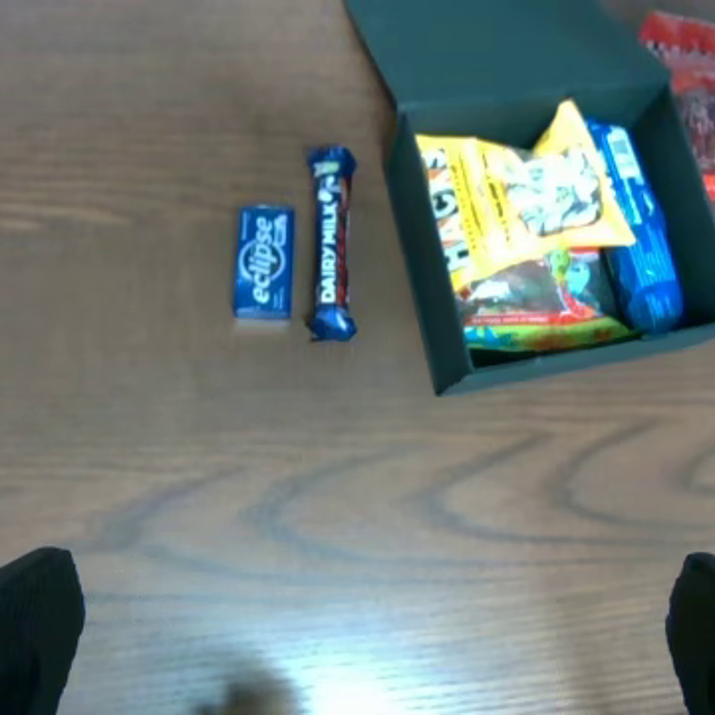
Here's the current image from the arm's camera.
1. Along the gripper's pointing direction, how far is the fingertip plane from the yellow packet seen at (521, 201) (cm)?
~37.5 cm.
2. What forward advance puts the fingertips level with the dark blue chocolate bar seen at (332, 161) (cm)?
~40.9 cm.
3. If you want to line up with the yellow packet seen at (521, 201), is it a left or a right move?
Right.
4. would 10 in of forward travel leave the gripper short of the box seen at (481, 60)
Yep.
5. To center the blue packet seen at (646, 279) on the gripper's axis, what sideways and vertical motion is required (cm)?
Right 19.6 cm, then down 7.9 cm.
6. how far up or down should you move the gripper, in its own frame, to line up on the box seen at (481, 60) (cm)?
Up 6.1 cm.
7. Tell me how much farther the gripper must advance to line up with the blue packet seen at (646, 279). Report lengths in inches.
~14.3 in.
